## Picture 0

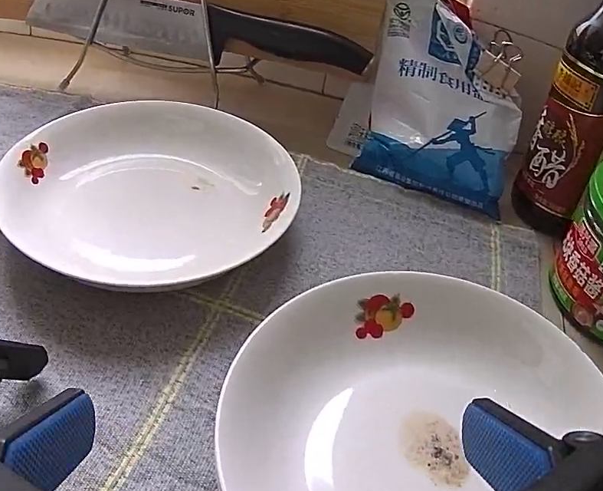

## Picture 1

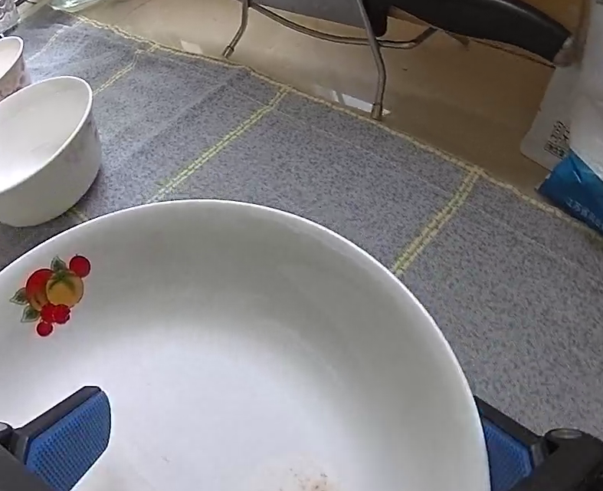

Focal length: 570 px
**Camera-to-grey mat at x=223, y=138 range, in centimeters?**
35.8 cm

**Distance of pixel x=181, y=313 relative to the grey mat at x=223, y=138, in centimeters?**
21.2 cm

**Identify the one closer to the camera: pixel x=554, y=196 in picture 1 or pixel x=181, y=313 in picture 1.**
pixel x=181, y=313 in picture 1

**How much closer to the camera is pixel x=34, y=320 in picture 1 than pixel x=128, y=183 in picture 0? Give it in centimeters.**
19.1 cm

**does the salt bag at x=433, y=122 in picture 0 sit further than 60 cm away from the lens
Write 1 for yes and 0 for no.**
0

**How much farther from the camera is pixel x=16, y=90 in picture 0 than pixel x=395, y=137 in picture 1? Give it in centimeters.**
11.2 cm

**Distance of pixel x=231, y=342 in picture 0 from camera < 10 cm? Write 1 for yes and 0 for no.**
0

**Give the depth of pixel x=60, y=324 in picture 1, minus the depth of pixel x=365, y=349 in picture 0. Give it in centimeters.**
-10.4 cm

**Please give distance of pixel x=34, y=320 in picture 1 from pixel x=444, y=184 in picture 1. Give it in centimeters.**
21.7 cm

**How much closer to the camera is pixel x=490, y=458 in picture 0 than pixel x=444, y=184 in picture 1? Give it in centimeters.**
18.7 cm

